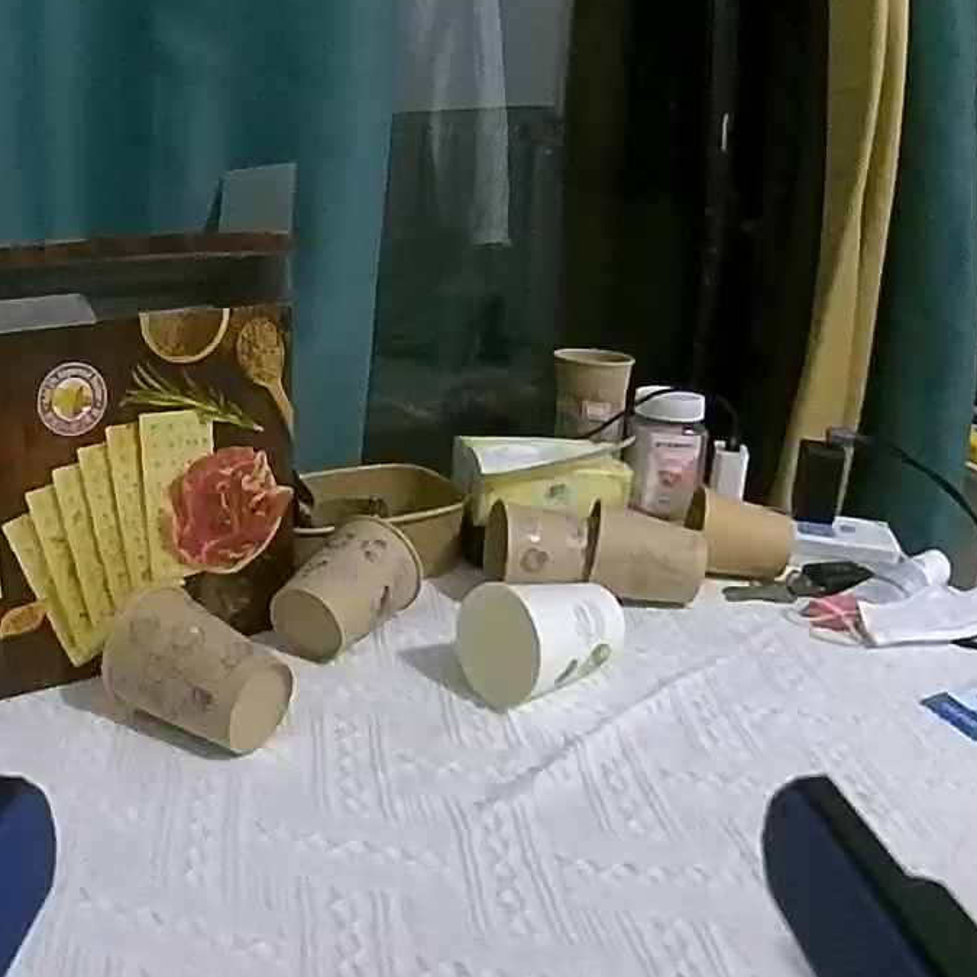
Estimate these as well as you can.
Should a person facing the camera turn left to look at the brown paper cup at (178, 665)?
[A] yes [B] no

B

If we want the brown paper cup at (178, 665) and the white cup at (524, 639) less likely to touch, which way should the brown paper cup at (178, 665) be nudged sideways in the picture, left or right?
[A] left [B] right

A

